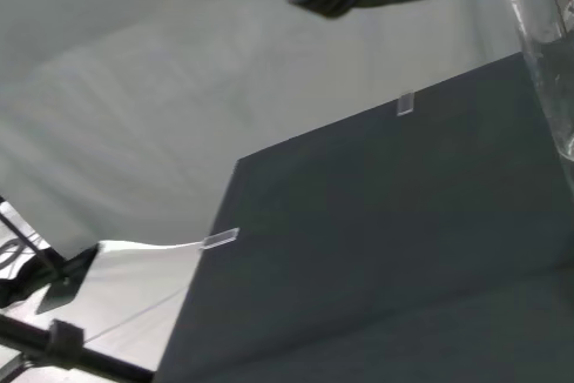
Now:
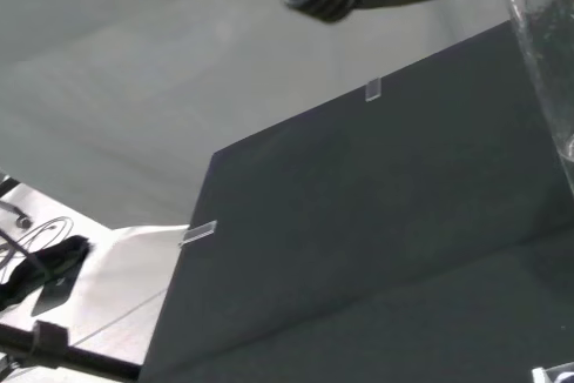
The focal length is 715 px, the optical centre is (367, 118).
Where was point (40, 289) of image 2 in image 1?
[46, 287]
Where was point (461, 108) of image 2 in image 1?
[498, 128]
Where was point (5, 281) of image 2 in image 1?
[12, 276]
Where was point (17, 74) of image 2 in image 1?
[41, 69]
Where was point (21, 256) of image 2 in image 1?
[30, 252]
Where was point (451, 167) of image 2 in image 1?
[486, 187]
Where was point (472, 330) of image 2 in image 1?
[506, 360]
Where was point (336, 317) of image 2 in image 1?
[361, 337]
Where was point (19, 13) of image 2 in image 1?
[48, 8]
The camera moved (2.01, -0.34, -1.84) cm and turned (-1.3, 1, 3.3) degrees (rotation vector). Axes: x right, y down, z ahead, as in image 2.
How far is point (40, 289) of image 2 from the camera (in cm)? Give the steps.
In image 1: (46, 287)
Lens distortion: small
With the camera's turn undone = (46, 287) rotated by (1.3, -1, -3.3) degrees = (43, 290)
Shift in x = 43 - 40 = 3 px, too small to triangulate
Depth ≈ 241.0 cm
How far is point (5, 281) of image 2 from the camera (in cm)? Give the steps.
In image 1: (12, 276)
Lens distortion: small
With the camera's turn undone = (12, 276) rotated by (1.3, -1, -3.3) degrees = (7, 281)
Shift in x = 7 - 5 = 2 px, too small to triangulate
Depth ≈ 259.9 cm
